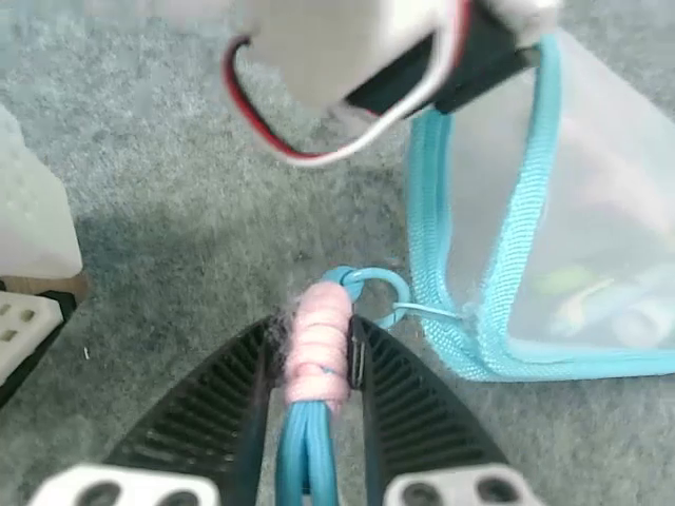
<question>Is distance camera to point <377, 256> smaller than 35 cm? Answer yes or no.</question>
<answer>Yes</answer>
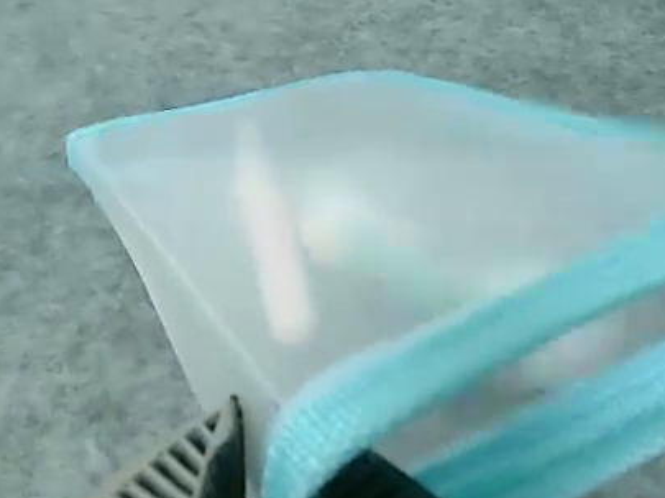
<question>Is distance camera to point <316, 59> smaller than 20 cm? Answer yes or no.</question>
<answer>No</answer>
